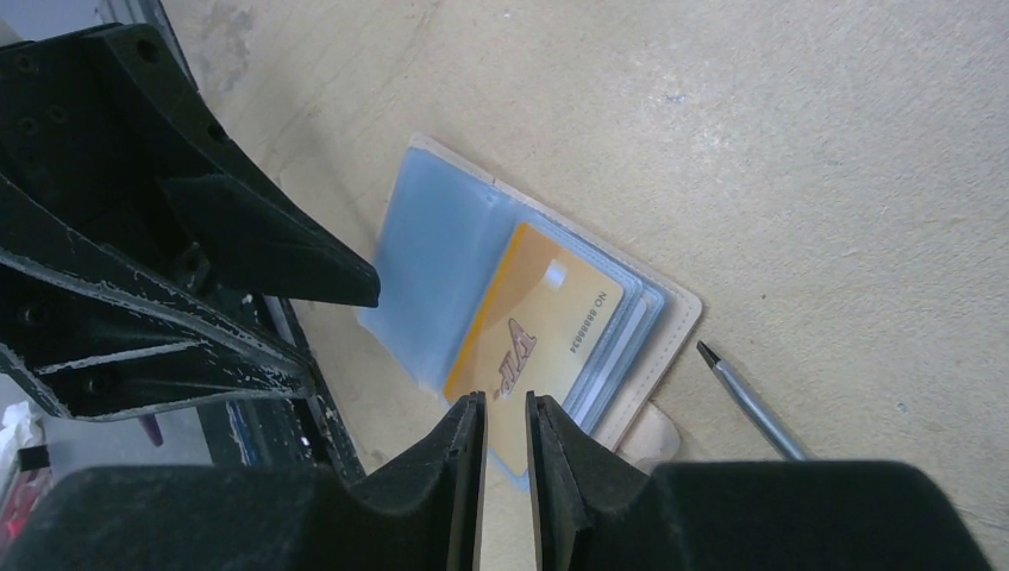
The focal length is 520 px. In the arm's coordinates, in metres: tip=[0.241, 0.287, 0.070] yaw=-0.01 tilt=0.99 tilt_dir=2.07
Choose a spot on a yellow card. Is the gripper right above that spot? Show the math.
Yellow card: pixel (551, 297)
Where the gripper would land: (582, 366)
Gap right in the image ≈ -0.013 m
Gap up in the image ≈ 0.025 m
Image right, in the arm's axes = (cos(yaw), sin(yaw)) = (cos(-0.01), sin(-0.01)) = (1.000, -0.010)
Image up, in the arm's axes = (-sin(yaw), cos(yaw)) = (0.010, 1.000)
Move = gap right * image right + gap up * image up = -0.013 * (1.000, -0.010) + 0.025 * (0.010, 1.000) = (-0.013, 0.025) m
Target = tip + move = (0.241, 0.287) + (-0.013, 0.025) = (0.228, 0.312) m
Length of the move = sqrt((-0.013)^2 + 0.025^2) = 0.028 m
Lined up (within 0.02 m)? 0.028 >= 0.02, so no
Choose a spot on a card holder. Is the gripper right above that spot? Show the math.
Card holder: pixel (457, 213)
Where the gripper would land: (582, 366)
Gap right in the image ≈ -0.061 m
Gap up in the image ≈ 0.060 m
Image right, in the arm's axes = (cos(yaw), sin(yaw)) = (cos(-0.01), sin(-0.01)) = (1.000, -0.010)
Image up, in the arm's axes = (-sin(yaw), cos(yaw)) = (0.010, 1.000)
Move = gap right * image right + gap up * image up = -0.061 * (1.000, -0.010) + 0.060 * (0.010, 1.000) = (-0.060, 0.061) m
Target = tip + move = (0.241, 0.287) + (-0.060, 0.061) = (0.181, 0.348) m
Length of the move = sqrt((-0.060)^2 + 0.061^2) = 0.086 m
Lined up (within 0.02 m)? 0.086 >= 0.02, so no
